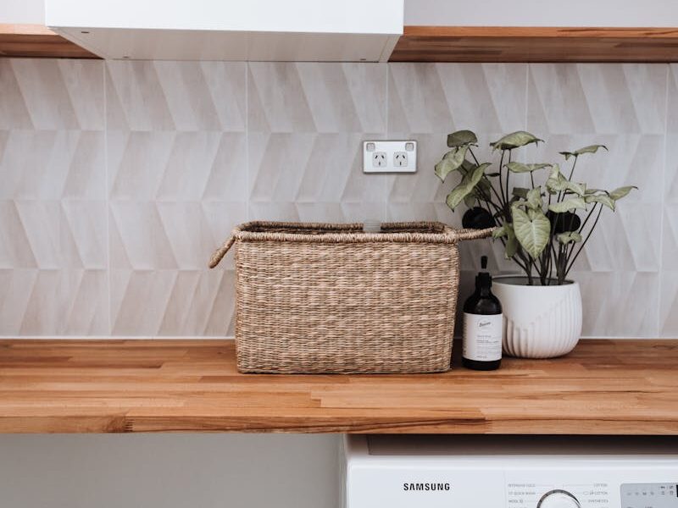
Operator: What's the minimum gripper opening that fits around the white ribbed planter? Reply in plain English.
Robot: 0.19 m or so.
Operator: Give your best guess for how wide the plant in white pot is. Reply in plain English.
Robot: Just about 0.46 m.
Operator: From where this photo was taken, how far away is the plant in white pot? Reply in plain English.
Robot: That's 1.99 m.
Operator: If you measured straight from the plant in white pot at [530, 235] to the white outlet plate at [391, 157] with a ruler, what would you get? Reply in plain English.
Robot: The distance is about 0.42 m.
